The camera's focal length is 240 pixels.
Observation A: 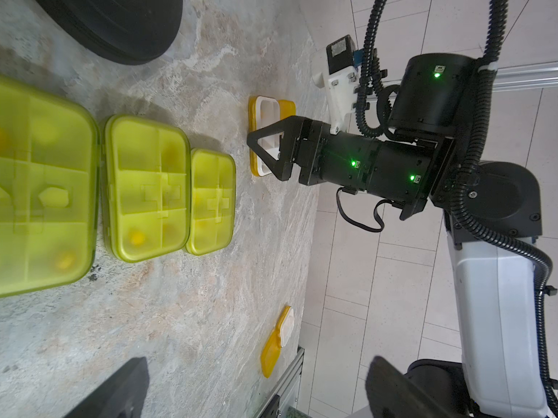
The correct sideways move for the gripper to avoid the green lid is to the right.
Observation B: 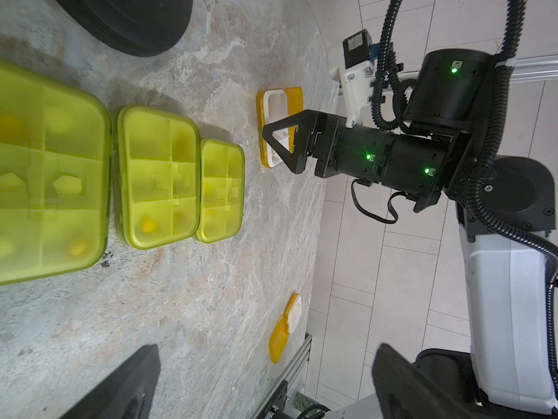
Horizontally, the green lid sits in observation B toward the left.
